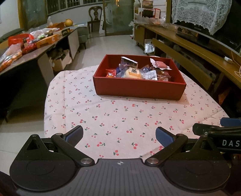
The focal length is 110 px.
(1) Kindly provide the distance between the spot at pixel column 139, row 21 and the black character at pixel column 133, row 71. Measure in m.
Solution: 1.265 m.
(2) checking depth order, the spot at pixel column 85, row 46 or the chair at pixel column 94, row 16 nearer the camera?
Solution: The spot at pixel column 85, row 46.
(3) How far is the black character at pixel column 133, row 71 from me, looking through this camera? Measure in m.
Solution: 0.346 m.
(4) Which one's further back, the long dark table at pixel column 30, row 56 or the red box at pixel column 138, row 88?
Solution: The long dark table.
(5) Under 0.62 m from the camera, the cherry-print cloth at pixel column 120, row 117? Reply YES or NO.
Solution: YES.
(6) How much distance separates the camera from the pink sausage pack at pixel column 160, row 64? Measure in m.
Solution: 0.385 m.
